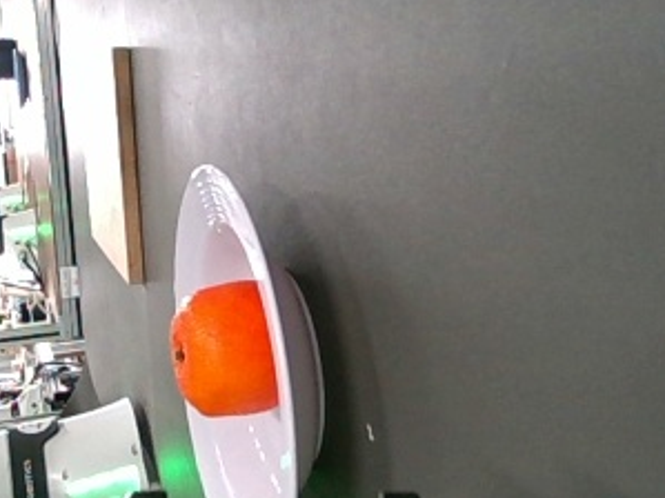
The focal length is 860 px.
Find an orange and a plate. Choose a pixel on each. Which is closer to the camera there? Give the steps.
Orange: at (221, 343), depth ≈ 40.1 cm
Plate: at (254, 456), depth ≈ 47.9 cm
Depths: 40.1 < 47.9
Closer to the camera: orange
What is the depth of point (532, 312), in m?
0.24
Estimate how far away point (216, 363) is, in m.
0.40
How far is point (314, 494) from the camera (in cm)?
43.8
